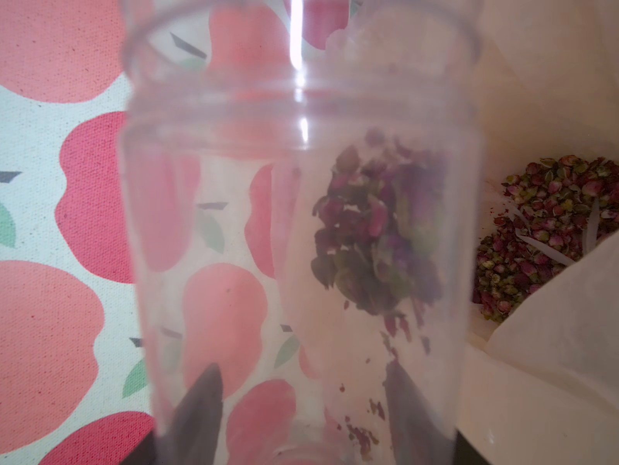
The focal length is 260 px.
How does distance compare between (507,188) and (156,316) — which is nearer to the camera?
(507,188)

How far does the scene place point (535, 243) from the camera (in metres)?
0.265

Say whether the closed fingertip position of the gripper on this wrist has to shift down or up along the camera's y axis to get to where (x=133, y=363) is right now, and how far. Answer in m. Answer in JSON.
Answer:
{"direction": "down", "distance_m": 0.102}

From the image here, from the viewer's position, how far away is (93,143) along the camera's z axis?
27.8cm

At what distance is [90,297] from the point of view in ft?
0.951

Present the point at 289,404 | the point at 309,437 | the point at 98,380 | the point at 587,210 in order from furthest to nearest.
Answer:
the point at 98,380 > the point at 587,210 > the point at 309,437 > the point at 289,404

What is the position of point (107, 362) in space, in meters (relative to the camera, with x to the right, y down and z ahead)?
(-0.239, 0.144, 0.304)

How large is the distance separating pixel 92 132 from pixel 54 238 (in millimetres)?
113

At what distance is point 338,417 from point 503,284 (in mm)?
229

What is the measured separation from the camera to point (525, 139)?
241 millimetres

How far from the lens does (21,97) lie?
24.6cm

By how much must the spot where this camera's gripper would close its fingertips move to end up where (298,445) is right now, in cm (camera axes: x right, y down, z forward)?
(-0.6, 9.5, 9.3)

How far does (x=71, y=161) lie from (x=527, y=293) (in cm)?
49.9

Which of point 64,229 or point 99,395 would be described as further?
point 99,395

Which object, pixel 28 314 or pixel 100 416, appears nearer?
pixel 28 314

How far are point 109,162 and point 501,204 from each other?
441 millimetres

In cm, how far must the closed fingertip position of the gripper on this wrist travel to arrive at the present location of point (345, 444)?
13.0

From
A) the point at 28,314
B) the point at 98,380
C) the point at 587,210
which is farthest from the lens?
the point at 98,380

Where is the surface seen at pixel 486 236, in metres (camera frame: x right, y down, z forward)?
(0.211, 0.005, 0.316)

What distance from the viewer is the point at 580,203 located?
0.798 ft

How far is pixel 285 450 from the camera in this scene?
0.197 ft

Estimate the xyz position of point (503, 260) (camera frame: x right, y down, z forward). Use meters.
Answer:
(0.220, 0.029, 0.298)

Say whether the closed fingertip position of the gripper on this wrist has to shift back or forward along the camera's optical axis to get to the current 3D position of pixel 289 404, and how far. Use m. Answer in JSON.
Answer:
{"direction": "back", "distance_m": 0.022}

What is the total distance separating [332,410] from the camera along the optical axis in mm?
210

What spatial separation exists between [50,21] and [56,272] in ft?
0.784

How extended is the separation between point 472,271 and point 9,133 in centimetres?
50.8

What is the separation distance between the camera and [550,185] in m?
0.255
